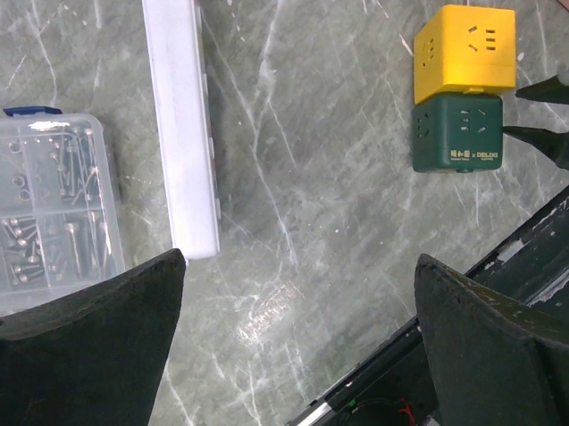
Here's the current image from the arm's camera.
**If the robot visits the green cube @ column 456, row 142 first and then the white power strip @ column 180, row 130, which way does it travel between them, left or right?**
left

**If a bug swapped left and right in a detector, which object would it wrongly call the left one, the white power strip @ column 180, row 130 or the green cube @ column 456, row 142?**
the green cube

